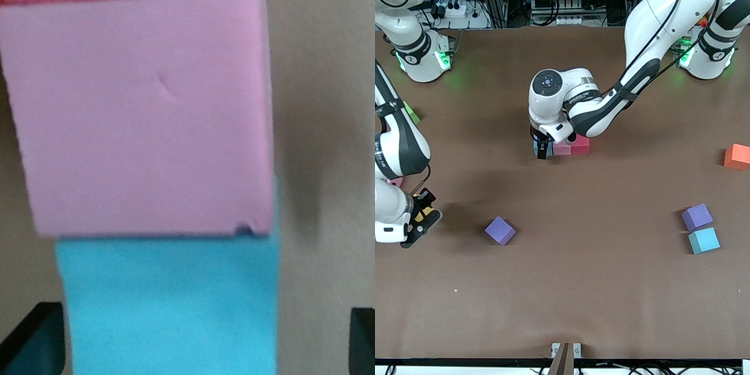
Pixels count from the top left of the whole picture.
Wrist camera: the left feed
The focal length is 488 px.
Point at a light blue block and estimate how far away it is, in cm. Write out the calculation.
Pixel: (172, 331)
Endpoints: (70, 341), (276, 313)
Size in the image = √((276 - 70)² + (341 - 313)²) = 208 px
Real size ≈ 6.0 cm
Distance from the camera = focal length × real size / size in the image = 488 × 6.0 / 208 = 14.1 cm
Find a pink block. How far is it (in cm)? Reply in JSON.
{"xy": [141, 124], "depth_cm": 11.8}
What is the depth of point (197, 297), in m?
0.13
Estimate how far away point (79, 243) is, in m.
0.13
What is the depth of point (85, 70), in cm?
11.5
